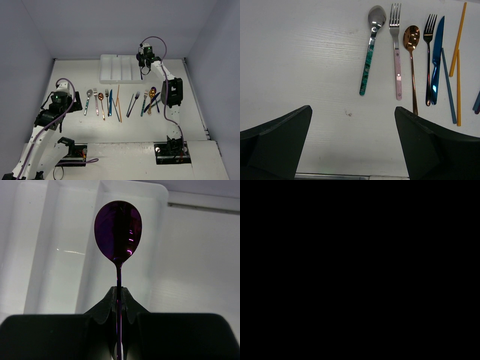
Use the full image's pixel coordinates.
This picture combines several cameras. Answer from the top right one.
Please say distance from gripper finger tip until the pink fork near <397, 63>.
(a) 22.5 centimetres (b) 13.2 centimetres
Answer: (a)
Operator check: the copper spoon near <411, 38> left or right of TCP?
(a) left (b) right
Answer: (b)
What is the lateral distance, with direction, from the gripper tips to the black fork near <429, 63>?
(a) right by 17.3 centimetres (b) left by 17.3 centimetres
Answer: (a)
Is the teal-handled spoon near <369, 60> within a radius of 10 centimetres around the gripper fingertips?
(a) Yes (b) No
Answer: (b)
